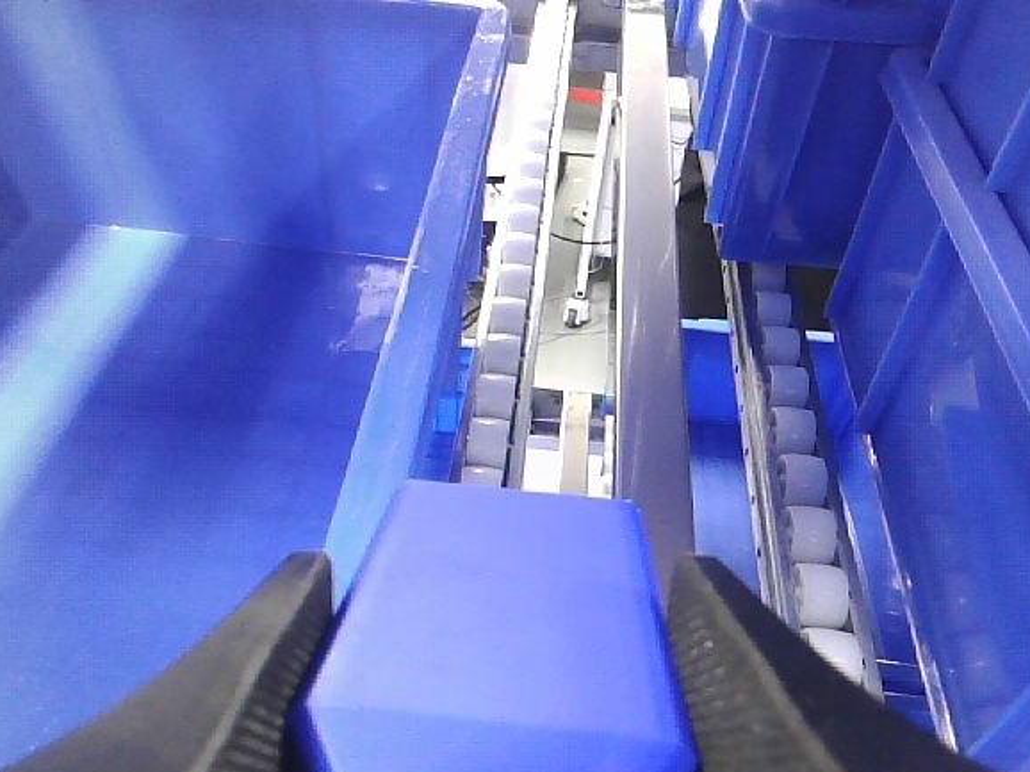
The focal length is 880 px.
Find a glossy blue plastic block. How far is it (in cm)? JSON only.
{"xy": [492, 712], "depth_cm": 8.5}
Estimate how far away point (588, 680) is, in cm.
9.1
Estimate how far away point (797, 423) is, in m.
0.507
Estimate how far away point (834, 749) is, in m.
0.069
